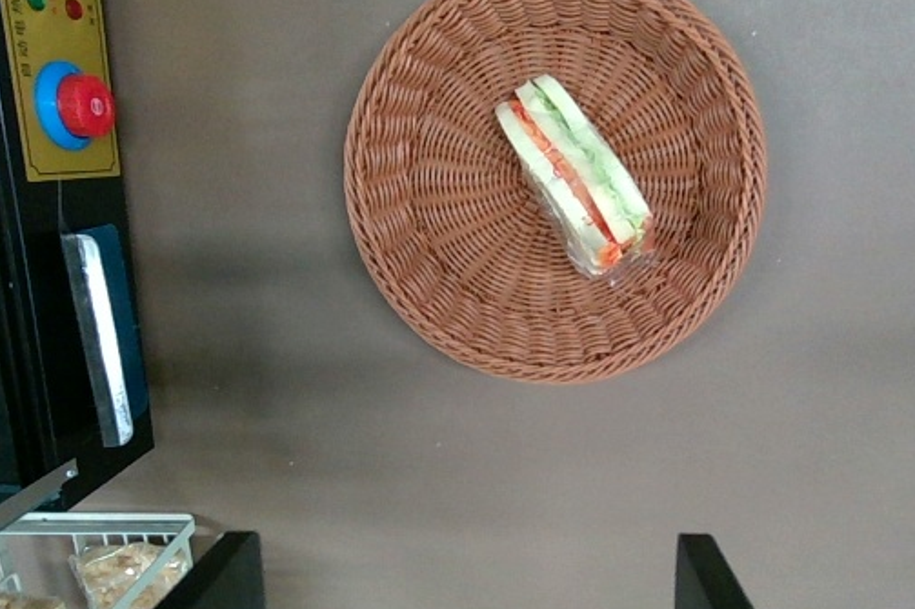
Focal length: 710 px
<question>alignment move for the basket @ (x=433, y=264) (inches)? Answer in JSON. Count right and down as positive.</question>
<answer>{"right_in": -2.3, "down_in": -1.1}</answer>
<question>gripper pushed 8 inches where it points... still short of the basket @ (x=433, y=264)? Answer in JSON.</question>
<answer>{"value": true}</answer>
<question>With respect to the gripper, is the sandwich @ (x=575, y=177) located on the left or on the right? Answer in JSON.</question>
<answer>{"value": "right"}</answer>
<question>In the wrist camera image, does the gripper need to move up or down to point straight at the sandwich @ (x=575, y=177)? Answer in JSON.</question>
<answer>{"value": "up"}</answer>
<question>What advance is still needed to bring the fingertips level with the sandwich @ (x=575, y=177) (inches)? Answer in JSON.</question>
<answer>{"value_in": 12.0}</answer>
